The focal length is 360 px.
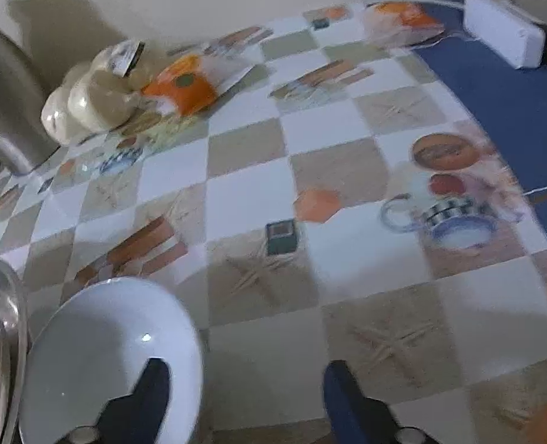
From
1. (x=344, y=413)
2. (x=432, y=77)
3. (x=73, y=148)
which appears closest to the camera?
(x=344, y=413)

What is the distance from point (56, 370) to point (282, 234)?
159 mm

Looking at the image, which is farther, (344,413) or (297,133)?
(297,133)

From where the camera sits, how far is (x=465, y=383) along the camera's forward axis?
145mm

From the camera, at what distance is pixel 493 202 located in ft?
0.661

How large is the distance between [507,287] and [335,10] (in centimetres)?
41.3

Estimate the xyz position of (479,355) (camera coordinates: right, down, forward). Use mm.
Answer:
(105, 62, 151)

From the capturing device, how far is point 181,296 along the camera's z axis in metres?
0.218

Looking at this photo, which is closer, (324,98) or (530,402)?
(530,402)

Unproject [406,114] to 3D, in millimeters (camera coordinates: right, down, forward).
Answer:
(107, -89, 269)

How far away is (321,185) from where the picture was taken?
0.243 m

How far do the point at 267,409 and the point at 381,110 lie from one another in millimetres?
237

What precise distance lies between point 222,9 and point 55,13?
240 mm

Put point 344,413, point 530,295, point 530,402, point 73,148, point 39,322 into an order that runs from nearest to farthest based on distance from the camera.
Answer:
1. point 344,413
2. point 530,402
3. point 530,295
4. point 39,322
5. point 73,148

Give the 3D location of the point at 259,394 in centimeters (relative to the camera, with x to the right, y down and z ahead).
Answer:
(-0.6, 8.7, 16.9)

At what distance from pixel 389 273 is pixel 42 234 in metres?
0.313

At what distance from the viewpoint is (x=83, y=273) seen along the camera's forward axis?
0.255 metres

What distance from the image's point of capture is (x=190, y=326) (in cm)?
14.1

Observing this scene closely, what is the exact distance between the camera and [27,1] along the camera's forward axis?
35.6cm

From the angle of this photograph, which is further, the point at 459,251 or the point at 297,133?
the point at 297,133

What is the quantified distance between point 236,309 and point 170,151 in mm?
180

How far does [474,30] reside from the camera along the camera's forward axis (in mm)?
336

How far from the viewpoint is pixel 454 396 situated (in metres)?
0.143
